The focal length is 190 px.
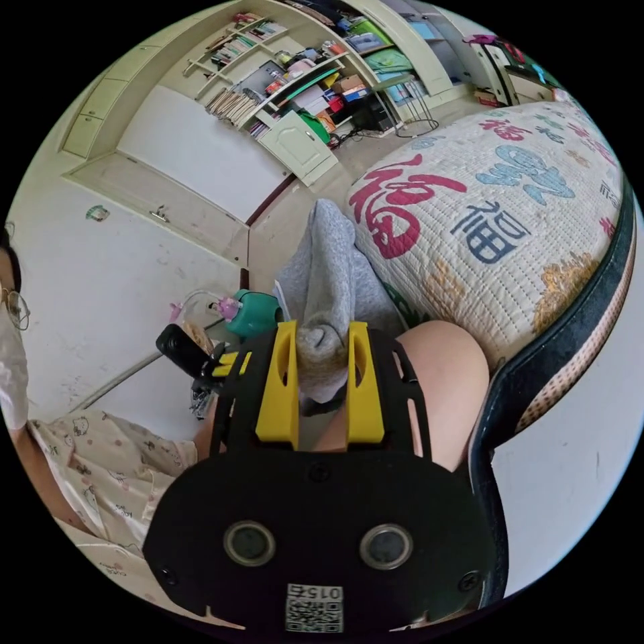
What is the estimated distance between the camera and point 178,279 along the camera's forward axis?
113.6cm

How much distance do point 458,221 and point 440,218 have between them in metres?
0.023

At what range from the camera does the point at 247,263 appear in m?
1.900

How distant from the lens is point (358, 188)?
0.279 m

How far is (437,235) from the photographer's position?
0.570ft

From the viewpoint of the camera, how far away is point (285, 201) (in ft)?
6.098

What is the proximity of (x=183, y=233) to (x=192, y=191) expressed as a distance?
2.898ft

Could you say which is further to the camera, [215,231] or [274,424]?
[215,231]

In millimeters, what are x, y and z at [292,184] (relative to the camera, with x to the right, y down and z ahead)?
(-379, -1730, 1914)

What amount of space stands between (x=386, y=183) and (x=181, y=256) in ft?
5.381

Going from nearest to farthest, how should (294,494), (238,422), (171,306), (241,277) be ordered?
(294,494), (238,422), (171,306), (241,277)

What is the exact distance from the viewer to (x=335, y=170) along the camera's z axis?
1.451 metres

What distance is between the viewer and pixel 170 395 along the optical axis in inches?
29.63

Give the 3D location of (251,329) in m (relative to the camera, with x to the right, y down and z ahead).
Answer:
(-0.408, 0.012, 1.019)

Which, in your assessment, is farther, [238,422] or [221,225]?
[221,225]

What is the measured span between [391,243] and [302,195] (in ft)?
6.279

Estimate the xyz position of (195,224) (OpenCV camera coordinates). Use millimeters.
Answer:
(-1275, -1014, 1471)

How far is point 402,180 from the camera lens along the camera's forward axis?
0.226 m

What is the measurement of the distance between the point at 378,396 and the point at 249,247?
237.9cm

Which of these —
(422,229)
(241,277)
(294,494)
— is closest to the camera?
(294,494)

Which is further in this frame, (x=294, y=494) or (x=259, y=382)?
(x=259, y=382)

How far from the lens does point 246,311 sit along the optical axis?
0.996m

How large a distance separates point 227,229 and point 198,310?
49.79 inches
